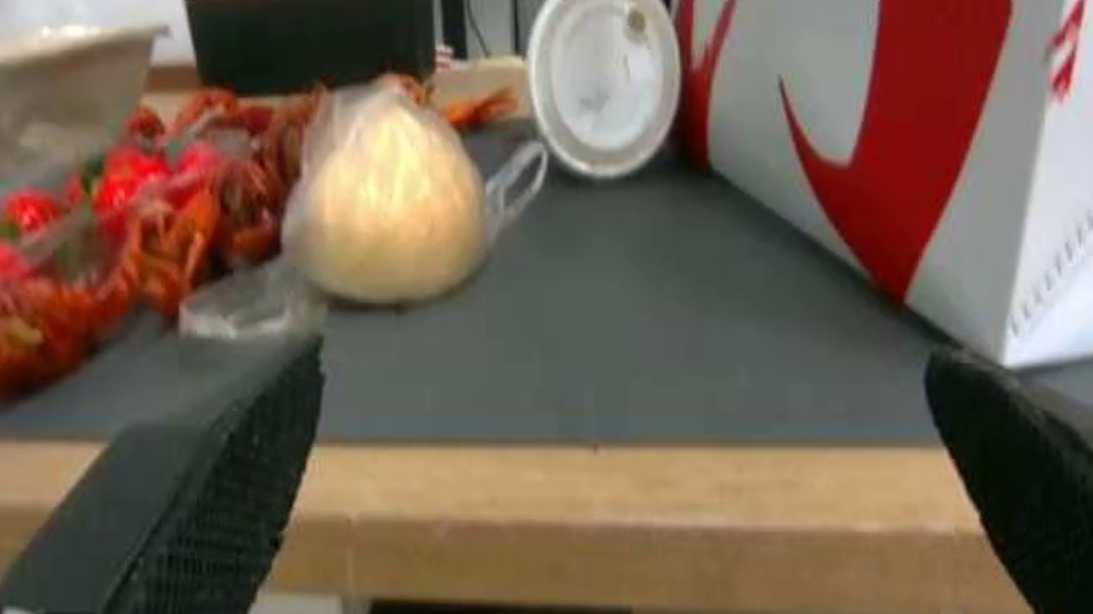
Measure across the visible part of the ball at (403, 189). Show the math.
Physical size ≈ 8.1 cm
Edges: (293, 189), (484, 189)
Size in the image = 484 - 293 = 191 px
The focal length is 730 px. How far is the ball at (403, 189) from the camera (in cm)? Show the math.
Distance from the camera = focal length × physical size / size in the image = 730 × 8.1 / 191 = 31.0 cm
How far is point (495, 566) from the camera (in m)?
0.201
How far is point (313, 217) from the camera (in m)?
0.299
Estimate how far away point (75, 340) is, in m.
0.281
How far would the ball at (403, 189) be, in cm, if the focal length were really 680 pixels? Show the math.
Distance from the camera = focal length × physical size / size in the image = 680 × 8.1 / 191 = 28.8 cm
